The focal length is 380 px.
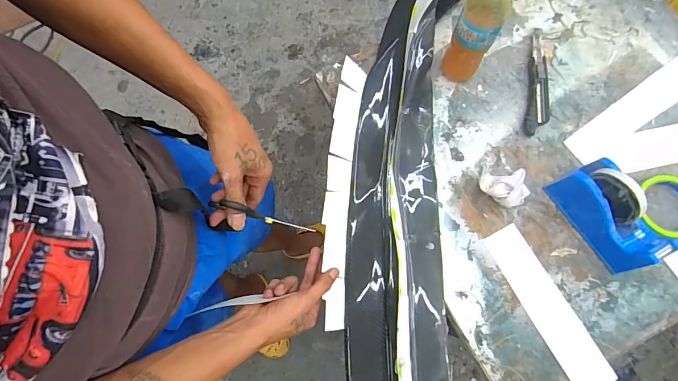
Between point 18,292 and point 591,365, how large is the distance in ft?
2.137

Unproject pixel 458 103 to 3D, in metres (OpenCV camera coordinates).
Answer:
(0.207, -0.150, 0.662)

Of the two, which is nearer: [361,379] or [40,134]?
[40,134]

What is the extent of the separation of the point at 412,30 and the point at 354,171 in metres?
0.264

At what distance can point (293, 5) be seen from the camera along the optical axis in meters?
1.659

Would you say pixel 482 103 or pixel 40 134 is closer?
pixel 40 134

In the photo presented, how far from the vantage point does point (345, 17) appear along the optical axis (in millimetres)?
1578

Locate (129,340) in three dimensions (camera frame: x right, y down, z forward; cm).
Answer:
(-19.4, 13.9, 35.4)

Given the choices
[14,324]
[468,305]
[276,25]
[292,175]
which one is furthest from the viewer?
[276,25]

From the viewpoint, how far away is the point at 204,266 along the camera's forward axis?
514 millimetres

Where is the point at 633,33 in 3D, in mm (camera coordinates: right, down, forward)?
(526, -280, 684)

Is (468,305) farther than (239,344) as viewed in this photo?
Yes

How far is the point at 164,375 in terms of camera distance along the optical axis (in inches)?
14.65

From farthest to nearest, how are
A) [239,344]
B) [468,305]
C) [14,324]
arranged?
[468,305]
[239,344]
[14,324]

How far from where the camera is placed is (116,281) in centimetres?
28.2

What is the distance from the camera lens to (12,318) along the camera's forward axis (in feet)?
0.707

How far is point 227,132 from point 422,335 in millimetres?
370

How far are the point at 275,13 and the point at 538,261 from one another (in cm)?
149.7

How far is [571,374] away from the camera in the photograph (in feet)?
1.757

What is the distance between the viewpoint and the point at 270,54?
157.0 cm

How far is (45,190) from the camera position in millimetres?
223

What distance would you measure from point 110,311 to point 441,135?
532 millimetres

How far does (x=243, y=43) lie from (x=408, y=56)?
1.144m
